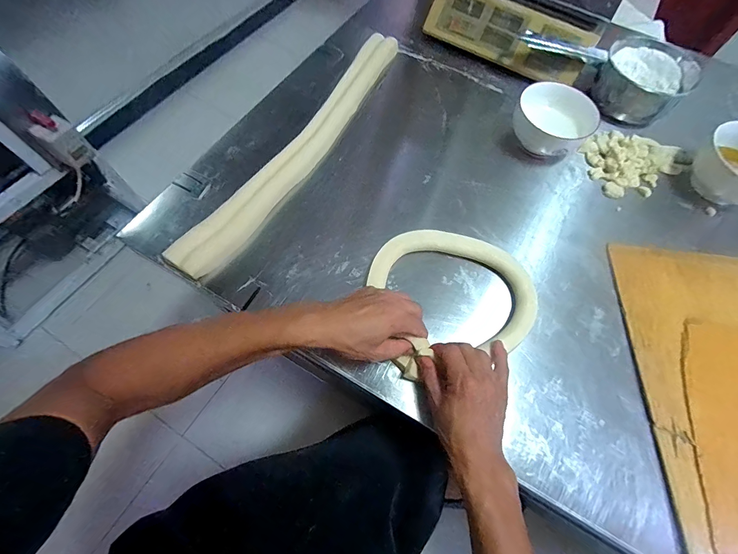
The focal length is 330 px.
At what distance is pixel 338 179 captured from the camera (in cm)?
57.4

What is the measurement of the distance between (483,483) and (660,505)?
25.7 cm

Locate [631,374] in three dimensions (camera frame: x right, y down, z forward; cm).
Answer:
(36.6, 13.6, 45.7)

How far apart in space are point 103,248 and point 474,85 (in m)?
1.52

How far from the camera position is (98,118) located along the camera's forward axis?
1667mm

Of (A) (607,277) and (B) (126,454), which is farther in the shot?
(B) (126,454)

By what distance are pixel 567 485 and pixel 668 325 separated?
0.955 feet

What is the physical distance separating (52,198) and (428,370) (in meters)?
1.46

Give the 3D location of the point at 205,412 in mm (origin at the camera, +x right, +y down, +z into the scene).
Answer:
(-581, 481, 1162)

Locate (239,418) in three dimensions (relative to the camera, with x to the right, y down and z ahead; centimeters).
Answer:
(-46.9, 51.4, 118.6)

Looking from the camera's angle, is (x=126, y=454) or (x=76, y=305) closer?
(x=126, y=454)

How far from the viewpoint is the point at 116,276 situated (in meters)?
1.34

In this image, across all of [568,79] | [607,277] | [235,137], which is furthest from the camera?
[568,79]

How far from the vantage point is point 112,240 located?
1419 millimetres

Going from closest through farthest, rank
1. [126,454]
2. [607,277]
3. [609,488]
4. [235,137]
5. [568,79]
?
[609,488], [607,277], [235,137], [568,79], [126,454]

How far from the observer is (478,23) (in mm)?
695

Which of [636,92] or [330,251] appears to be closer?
[330,251]

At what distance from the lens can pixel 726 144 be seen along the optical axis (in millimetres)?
577

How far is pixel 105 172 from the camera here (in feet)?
4.29

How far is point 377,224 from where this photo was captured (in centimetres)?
53.5

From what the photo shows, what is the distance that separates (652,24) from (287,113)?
4.622 feet

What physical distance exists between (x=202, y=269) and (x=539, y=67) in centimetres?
75.6

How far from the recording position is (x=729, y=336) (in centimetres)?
48.1
